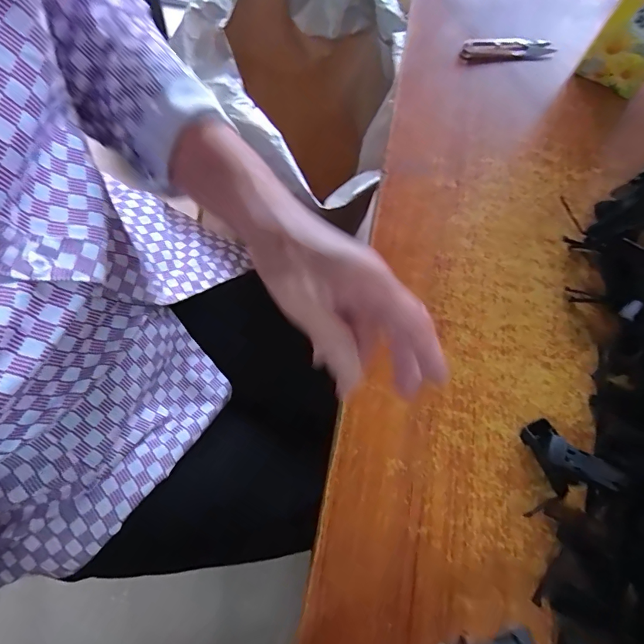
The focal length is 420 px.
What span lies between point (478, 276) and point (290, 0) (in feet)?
1.578

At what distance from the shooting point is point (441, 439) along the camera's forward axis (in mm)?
307

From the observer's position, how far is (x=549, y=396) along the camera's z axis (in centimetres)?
31.7

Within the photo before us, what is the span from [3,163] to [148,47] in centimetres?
13.8

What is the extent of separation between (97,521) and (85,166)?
10.31 inches

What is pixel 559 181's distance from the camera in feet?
1.223

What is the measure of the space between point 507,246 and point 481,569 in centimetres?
24.1

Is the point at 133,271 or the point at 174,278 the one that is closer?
the point at 133,271

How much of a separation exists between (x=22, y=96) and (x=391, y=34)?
0.428 meters

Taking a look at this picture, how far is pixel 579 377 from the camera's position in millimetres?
322

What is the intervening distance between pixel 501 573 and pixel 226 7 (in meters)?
0.578

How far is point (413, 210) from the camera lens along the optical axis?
1.207ft

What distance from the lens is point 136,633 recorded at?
73.5cm

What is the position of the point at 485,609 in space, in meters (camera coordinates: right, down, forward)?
(0.101, 0.175, 0.274)

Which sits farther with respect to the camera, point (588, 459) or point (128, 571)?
point (128, 571)

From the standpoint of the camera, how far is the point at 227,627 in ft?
2.542

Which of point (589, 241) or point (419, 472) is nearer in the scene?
point (419, 472)

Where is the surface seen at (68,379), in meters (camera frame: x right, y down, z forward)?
(-0.175, 0.038, 0.304)

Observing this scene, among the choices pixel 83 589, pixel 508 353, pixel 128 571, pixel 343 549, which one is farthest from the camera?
pixel 83 589

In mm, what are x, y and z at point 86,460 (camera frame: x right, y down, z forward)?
(-169, 98, 322)

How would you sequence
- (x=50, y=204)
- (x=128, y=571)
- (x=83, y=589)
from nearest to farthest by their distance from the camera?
(x=50, y=204) < (x=128, y=571) < (x=83, y=589)

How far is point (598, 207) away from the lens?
1.170 feet

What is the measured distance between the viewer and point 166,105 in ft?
0.871
